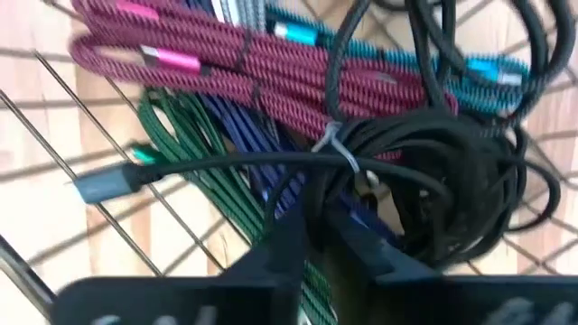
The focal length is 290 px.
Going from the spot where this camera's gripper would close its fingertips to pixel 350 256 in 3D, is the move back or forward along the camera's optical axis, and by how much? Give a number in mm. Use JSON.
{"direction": "back", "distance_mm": 35}

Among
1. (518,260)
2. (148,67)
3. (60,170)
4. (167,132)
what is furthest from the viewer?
(60,170)

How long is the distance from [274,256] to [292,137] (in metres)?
0.090

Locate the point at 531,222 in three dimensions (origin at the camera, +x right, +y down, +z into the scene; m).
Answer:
(0.151, 0.036, 0.179)

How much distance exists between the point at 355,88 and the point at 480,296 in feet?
0.346

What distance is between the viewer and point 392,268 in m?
0.061

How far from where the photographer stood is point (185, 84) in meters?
0.126

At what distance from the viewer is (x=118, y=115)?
199 mm

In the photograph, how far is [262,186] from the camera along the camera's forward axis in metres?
0.154

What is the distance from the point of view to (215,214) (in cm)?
20.1

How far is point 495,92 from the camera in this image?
0.131 m

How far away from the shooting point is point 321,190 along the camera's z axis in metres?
0.105

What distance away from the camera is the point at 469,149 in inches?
4.67

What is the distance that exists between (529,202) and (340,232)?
0.169 meters

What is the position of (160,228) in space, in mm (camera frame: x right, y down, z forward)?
(-90, 46, 207)

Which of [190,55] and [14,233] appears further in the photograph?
[14,233]

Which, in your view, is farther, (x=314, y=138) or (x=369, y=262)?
(x=314, y=138)

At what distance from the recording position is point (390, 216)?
0.178 metres

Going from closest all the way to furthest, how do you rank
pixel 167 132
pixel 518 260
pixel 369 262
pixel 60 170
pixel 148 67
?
pixel 369 262
pixel 148 67
pixel 167 132
pixel 518 260
pixel 60 170

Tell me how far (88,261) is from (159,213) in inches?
2.80

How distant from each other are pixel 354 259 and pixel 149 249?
185 mm

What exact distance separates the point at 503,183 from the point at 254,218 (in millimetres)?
124

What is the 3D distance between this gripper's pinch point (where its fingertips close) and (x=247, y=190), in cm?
6.2

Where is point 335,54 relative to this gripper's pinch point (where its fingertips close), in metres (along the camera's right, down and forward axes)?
(0.009, -0.063, 0.009)

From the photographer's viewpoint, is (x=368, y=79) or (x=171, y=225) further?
(x=171, y=225)

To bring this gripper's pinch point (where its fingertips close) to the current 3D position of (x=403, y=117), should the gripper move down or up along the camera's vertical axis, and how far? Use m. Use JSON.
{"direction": "up", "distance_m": 0.036}

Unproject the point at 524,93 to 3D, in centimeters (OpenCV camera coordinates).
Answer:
(10.5, -3.1, 12.8)
